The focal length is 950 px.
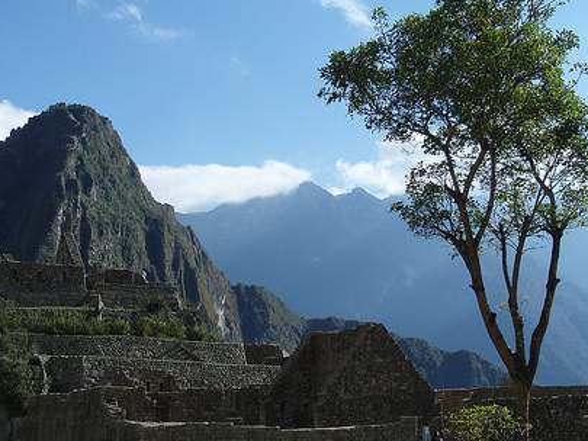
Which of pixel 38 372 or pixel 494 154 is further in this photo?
pixel 38 372

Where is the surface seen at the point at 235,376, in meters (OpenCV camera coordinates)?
(-2.38, 6.39, 38.88)

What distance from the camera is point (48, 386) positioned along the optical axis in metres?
33.0

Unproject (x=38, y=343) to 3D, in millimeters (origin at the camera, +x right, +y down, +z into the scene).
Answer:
(-9703, 4667, 36346)

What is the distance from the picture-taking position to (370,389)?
2913cm

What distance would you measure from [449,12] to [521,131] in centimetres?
316

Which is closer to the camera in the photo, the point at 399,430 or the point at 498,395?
the point at 399,430

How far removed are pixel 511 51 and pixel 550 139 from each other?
2132 millimetres

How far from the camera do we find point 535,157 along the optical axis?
21.2 meters

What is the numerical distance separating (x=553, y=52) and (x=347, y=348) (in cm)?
1212

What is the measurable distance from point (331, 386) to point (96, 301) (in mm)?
18447

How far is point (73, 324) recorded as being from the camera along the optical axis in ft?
130

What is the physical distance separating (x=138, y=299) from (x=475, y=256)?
1154 inches

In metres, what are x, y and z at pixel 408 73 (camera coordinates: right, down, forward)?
(2.63, -3.37, 21.85)

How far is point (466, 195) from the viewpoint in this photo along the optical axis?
20852 millimetres

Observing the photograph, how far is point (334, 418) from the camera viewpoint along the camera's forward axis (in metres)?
28.2

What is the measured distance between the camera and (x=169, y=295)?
49293 millimetres

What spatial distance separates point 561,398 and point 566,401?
0.18 m

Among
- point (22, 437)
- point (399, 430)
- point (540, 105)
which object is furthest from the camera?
point (22, 437)

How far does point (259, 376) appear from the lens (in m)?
39.5

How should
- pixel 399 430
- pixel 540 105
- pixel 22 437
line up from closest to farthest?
pixel 540 105 → pixel 399 430 → pixel 22 437

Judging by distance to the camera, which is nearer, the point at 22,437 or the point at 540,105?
the point at 540,105

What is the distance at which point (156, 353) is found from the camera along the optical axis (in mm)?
39450
